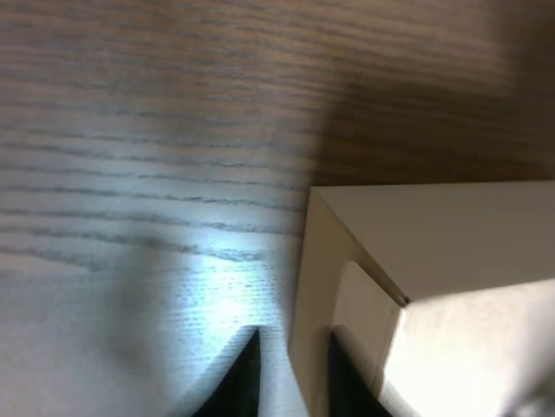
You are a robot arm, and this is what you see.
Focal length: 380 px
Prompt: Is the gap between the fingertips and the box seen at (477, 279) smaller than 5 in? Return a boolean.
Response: true

